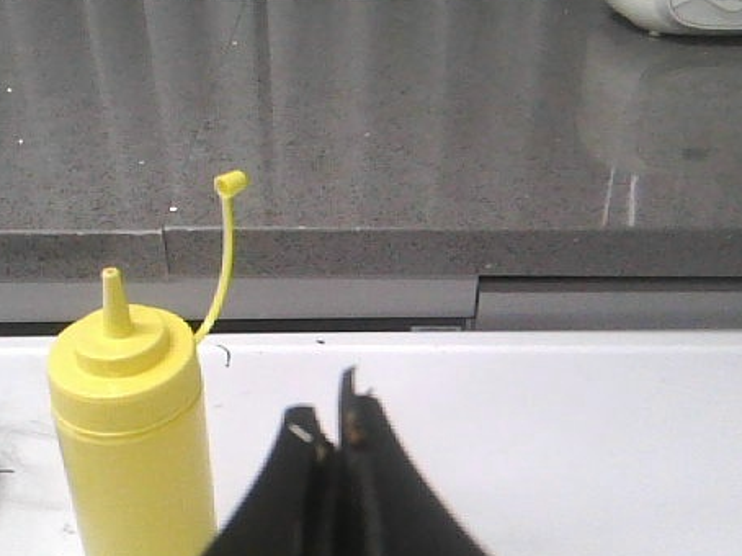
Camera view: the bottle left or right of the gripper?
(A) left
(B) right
(A) left
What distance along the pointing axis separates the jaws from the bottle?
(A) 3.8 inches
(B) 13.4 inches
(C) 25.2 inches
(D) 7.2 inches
(D) 7.2 inches
